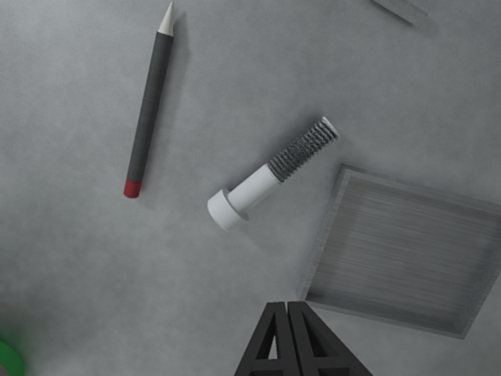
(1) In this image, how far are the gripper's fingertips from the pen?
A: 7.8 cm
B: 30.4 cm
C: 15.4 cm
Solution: C
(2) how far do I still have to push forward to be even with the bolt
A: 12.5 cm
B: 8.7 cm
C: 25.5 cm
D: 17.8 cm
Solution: A
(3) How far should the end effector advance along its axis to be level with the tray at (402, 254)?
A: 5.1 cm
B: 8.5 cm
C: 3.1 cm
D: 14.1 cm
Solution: D
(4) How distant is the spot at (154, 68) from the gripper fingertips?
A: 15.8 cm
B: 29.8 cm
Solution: A
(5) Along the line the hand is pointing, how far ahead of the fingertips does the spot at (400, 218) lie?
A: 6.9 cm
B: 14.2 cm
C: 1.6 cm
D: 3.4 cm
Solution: B
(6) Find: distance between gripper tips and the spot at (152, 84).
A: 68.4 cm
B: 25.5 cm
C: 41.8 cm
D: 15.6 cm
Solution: D
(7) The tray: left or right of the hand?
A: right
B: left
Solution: A
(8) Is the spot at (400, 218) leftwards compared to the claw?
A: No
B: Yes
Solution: A
